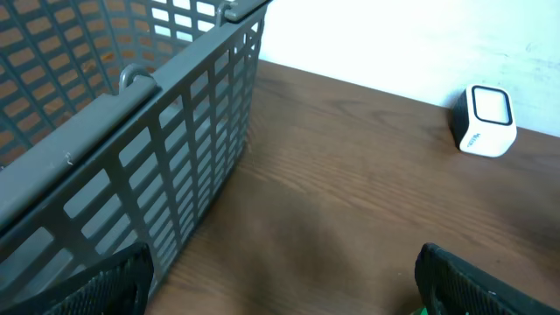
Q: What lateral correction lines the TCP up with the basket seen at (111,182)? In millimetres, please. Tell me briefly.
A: I'd say 90 mm left.
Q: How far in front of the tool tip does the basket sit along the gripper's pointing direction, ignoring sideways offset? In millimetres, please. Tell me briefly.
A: Close to 58 mm.
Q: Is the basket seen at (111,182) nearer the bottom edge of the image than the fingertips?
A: No.
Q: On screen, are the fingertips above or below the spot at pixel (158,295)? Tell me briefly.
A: In the photo, the fingertips are above the spot at pixel (158,295).
